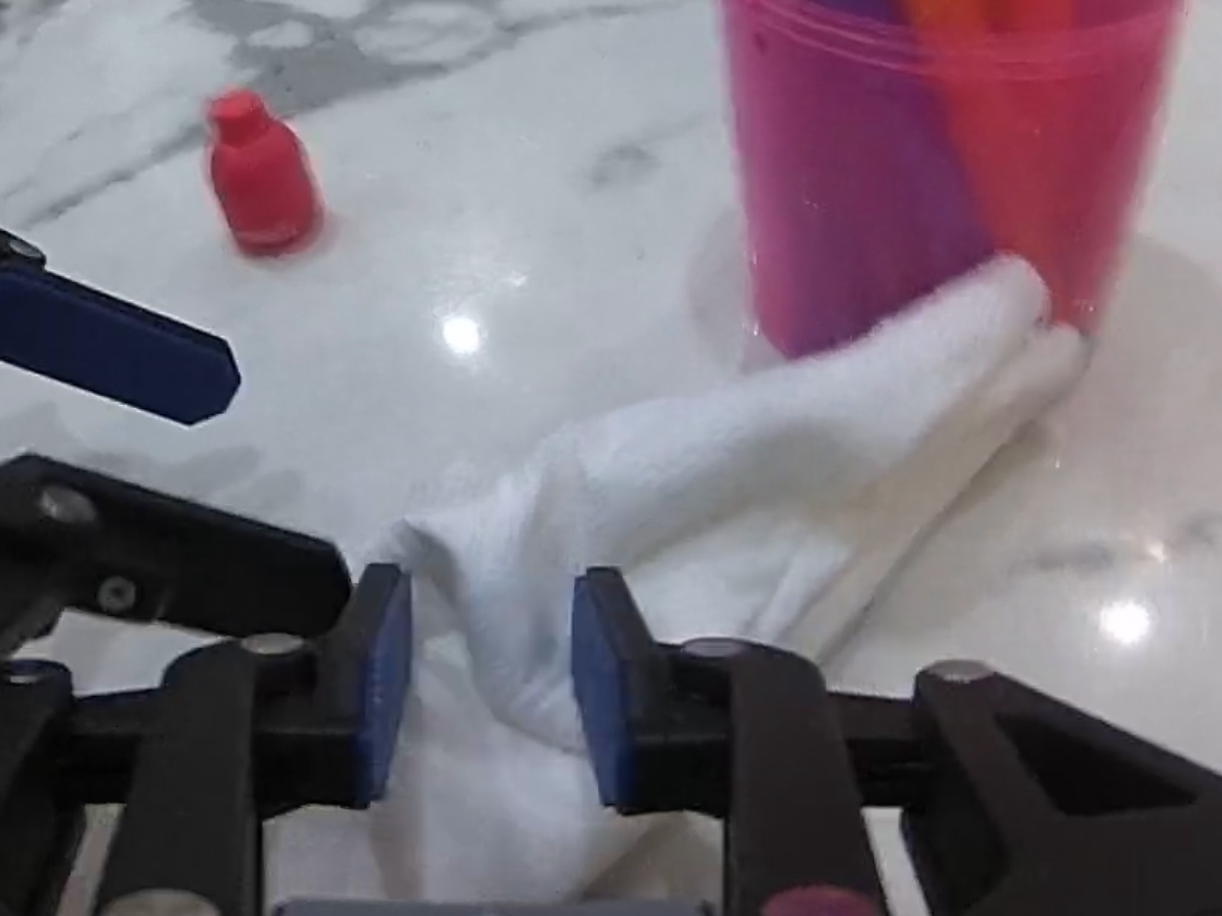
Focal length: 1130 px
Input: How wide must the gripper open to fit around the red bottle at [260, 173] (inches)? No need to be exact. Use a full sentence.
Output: The red bottle at [260, 173] measures 1 inch across.
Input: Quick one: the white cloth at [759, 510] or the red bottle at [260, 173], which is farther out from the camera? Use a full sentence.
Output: Of the red bottle at [260, 173] and the white cloth at [759, 510], the one sitting further away is the red bottle.
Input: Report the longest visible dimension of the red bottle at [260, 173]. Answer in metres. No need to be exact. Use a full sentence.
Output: The estimated length of the red bottle at [260, 173] is 0.04 metres.
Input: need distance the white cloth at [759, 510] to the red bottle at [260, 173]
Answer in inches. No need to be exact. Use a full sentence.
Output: The Euclidean distance from the white cloth at [759, 510] to the red bottle at [260, 173] measures 7 inches.
